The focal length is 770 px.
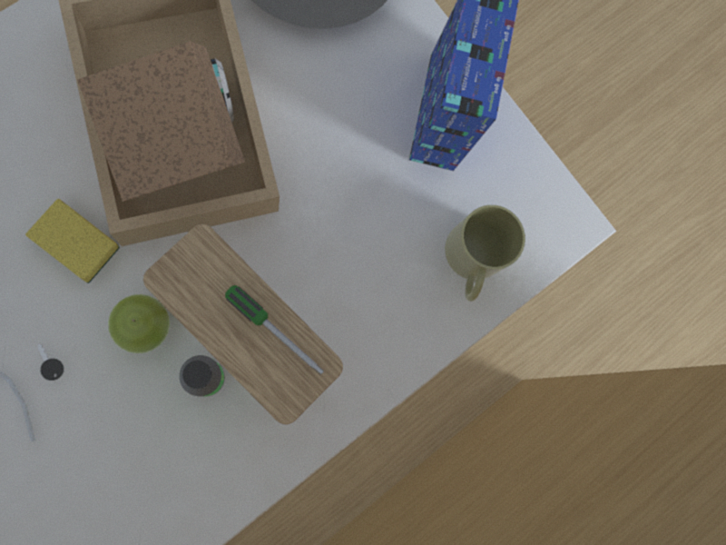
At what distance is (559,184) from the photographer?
1046 millimetres

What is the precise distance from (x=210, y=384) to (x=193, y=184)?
27.7 centimetres

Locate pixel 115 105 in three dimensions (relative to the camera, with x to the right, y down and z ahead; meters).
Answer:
(-0.266, -0.179, 0.829)

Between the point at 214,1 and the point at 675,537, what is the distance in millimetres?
825

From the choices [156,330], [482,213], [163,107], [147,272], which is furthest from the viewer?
[482,213]

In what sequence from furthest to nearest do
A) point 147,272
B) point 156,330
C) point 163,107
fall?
point 156,330 → point 163,107 → point 147,272

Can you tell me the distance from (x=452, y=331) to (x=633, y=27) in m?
1.435

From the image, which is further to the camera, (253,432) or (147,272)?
(253,432)

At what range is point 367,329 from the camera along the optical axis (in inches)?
38.64

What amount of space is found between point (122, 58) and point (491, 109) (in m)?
0.487

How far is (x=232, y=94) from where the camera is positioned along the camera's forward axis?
1.006 metres

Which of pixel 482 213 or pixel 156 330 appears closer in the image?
pixel 156 330

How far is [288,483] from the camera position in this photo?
3.079 feet

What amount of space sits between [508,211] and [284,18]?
387 mm

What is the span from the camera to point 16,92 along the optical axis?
974 millimetres

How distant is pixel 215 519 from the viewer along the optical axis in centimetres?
92.2

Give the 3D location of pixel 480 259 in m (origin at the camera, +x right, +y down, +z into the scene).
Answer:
(0.154, -0.017, 1.011)

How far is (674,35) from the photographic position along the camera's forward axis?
2.078 m

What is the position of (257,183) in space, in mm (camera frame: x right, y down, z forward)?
(-136, -114, 991)

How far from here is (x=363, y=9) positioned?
103.0 centimetres

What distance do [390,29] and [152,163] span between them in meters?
0.402

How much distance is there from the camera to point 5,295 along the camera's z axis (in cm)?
93.3

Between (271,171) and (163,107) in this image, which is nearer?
(163,107)
